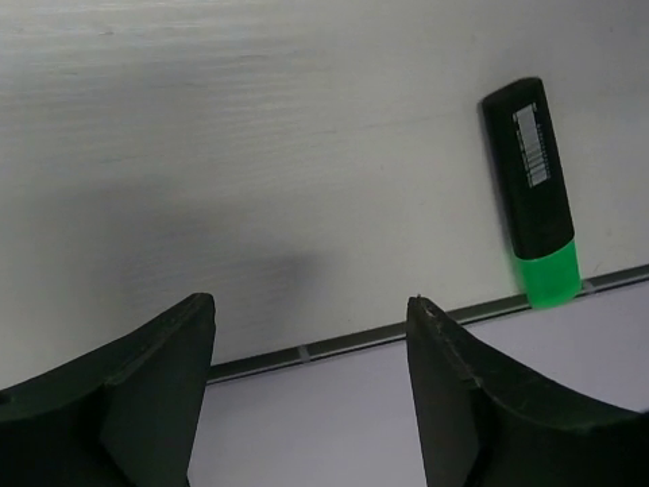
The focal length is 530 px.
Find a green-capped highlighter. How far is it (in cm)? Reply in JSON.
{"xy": [516, 115], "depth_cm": 19.3}
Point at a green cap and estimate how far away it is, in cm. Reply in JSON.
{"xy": [548, 277], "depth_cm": 23.3}
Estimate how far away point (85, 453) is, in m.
0.073
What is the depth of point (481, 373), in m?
0.089
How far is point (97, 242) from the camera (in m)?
0.182
